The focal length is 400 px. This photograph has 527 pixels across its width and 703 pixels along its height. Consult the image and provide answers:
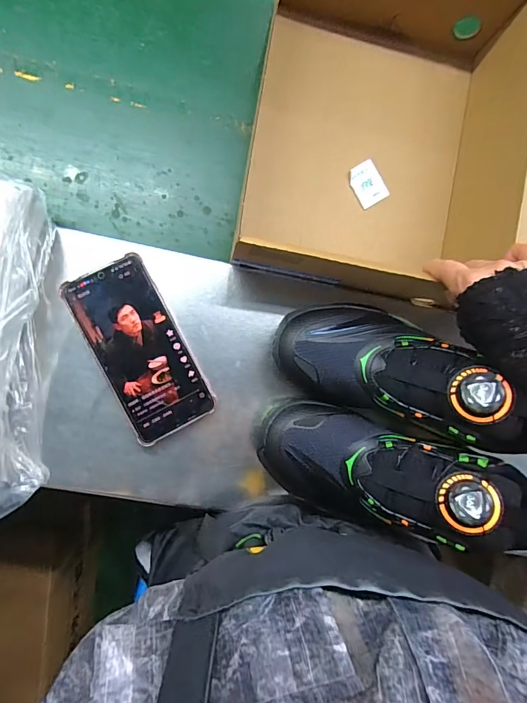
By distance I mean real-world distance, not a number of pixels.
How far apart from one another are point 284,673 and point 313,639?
0.019 m

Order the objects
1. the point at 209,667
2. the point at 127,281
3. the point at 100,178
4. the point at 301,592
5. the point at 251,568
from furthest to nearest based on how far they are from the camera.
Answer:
the point at 100,178 → the point at 127,281 → the point at 251,568 → the point at 301,592 → the point at 209,667

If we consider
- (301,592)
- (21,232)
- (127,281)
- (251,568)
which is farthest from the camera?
(127,281)

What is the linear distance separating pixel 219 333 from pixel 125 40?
0.321 metres

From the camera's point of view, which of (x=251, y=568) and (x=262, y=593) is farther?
(x=251, y=568)

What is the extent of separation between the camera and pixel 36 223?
34.8cm

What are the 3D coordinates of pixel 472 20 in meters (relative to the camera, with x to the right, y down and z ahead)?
(0.221, -0.350, 0.426)

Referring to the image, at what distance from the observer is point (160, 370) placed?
36.8cm

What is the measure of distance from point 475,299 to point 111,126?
38.3cm

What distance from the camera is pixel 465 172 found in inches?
17.73

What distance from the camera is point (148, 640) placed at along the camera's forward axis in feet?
0.680

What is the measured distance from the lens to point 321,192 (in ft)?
1.434

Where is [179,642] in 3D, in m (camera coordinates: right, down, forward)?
(-0.042, 0.145, 0.201)

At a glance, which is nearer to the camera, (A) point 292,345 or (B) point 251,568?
(B) point 251,568

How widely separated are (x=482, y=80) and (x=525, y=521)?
0.446 meters

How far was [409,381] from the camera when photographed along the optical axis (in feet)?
1.062

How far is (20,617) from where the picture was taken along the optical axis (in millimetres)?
730

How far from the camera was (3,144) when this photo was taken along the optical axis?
0.401 meters

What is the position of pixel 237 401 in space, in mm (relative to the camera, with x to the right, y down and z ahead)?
(-25, 48, 389)

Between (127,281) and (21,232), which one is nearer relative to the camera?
(21,232)

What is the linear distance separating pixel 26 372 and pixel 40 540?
0.548 m

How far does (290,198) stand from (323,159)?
0.185 ft

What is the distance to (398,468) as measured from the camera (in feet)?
1.051
